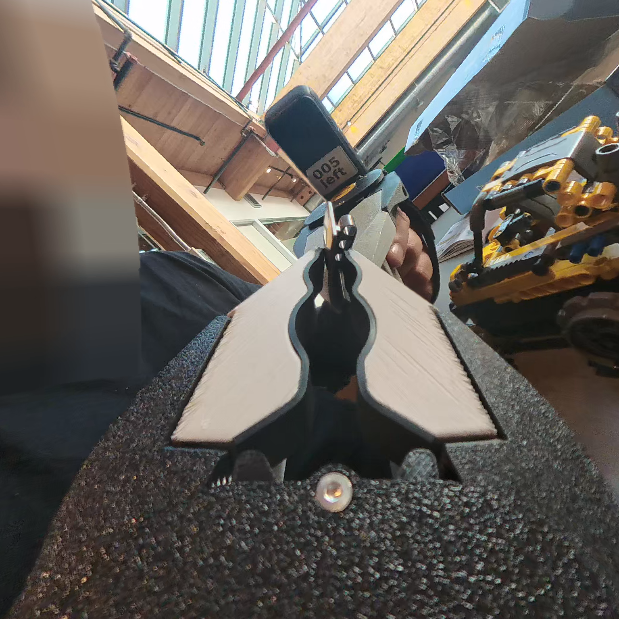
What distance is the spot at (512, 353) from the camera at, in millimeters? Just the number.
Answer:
199
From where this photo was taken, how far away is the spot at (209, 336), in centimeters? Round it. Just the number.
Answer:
9
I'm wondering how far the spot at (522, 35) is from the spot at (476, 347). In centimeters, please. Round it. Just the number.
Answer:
42
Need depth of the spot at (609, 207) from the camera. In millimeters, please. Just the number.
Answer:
124
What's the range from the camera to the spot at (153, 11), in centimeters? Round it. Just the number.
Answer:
368
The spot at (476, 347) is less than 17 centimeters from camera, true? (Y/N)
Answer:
Y
